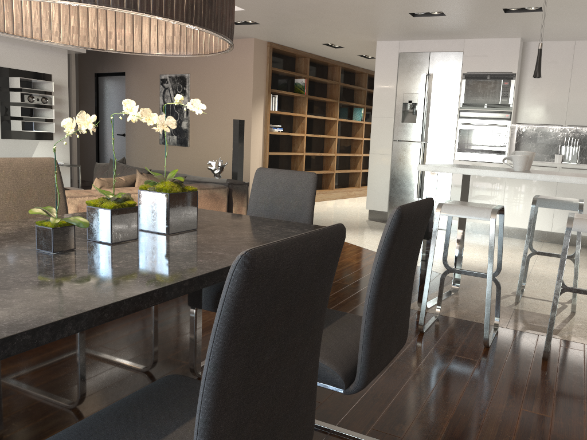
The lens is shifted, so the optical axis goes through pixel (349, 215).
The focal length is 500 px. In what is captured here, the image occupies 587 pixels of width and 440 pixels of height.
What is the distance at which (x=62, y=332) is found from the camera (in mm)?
983

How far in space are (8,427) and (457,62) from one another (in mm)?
6226

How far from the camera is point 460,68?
655 cm

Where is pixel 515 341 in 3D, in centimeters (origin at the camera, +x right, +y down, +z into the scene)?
(100, 76, 302)

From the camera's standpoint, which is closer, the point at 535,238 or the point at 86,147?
the point at 535,238

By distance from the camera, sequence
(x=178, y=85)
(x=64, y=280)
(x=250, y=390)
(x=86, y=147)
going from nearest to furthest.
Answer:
(x=250, y=390) < (x=64, y=280) < (x=178, y=85) < (x=86, y=147)

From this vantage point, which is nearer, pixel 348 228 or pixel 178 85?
pixel 348 228

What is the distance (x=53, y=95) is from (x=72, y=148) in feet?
3.09

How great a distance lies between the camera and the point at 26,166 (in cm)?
232

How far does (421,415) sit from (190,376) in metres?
0.97

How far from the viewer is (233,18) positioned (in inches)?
62.6

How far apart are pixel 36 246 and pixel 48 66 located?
21.9ft

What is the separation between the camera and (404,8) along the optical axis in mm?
5190

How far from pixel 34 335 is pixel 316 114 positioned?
8401 millimetres

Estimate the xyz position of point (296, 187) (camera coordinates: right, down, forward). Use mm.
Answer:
(-263, -138, 2534)

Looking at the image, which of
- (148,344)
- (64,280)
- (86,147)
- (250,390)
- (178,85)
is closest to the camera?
(250,390)

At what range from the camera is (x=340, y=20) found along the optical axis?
5862mm

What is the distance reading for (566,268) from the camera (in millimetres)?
5017

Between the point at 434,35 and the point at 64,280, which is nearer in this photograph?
the point at 64,280

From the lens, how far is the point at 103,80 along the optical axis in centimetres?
956

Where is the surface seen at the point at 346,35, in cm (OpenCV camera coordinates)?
(-3, -239, 672)

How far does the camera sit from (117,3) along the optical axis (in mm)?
1212

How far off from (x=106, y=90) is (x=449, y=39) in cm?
661
